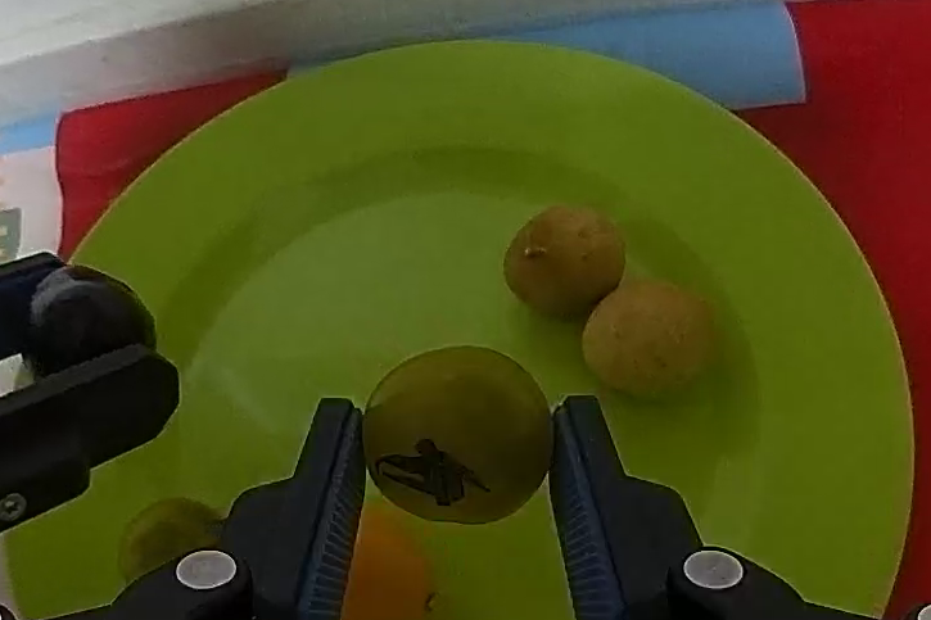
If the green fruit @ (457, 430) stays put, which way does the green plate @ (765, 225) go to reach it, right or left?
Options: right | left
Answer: left
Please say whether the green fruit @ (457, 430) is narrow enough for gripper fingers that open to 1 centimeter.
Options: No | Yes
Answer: No
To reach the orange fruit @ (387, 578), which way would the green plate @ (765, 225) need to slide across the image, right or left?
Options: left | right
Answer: left
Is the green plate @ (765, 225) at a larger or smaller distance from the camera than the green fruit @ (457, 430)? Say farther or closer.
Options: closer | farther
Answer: farther
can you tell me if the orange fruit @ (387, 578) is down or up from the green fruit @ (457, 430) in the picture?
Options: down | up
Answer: down
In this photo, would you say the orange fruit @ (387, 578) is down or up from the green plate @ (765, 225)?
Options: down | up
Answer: down
